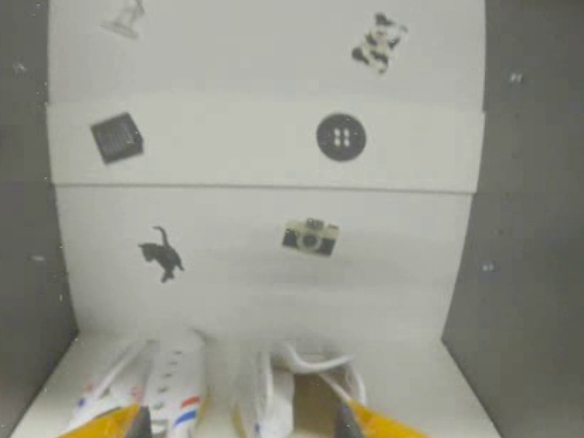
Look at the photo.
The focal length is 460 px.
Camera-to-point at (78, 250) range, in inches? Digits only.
14.4
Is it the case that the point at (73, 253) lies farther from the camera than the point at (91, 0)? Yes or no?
yes
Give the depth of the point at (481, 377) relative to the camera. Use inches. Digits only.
13.0
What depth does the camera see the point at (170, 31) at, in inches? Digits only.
12.6
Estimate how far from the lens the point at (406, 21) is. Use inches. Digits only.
13.0
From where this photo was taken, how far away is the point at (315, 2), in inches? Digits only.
12.7
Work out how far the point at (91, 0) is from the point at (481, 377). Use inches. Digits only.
18.1
